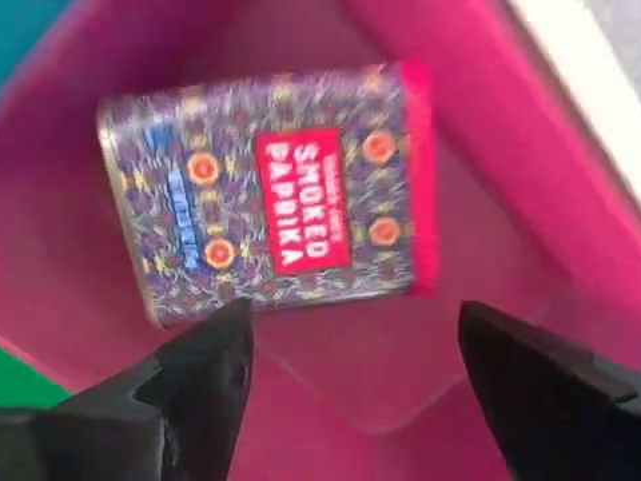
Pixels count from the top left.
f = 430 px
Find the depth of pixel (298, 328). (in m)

It's roughly 0.180 metres from the lens.

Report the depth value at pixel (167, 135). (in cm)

About 10.4 centimetres.

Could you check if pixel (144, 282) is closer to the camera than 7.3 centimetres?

No.

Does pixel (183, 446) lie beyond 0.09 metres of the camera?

No.

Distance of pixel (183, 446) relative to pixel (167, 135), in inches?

Best guess: 2.8 inches.

